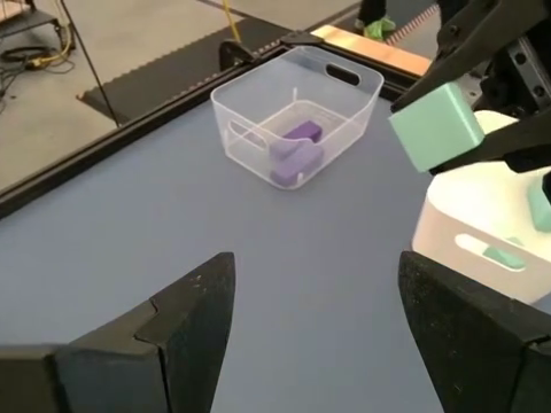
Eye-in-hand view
[request] I'd like the distance from the camera to the surface at x=385, y=352. Use centimetres.
[reply] 30.9 cm.
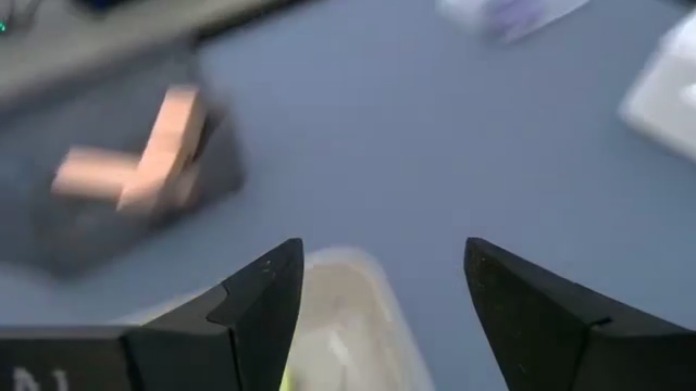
[request] I'd like the distance from the camera to the surface at x=600, y=27. Use centimetres.
[reply] 44.0 cm.
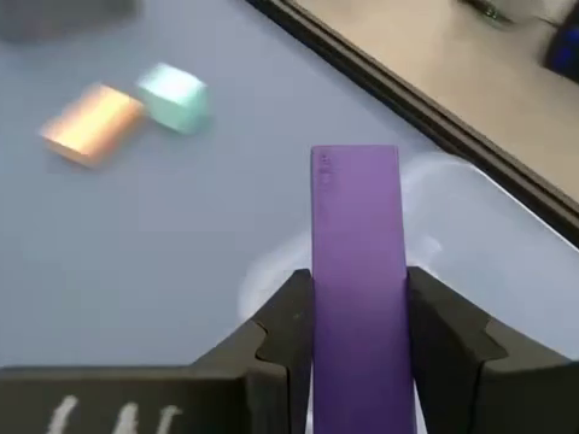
[request] I'd like the distance from the camera to the surface at x=25, y=91. Use centimetres.
[reply] 31.0 cm.
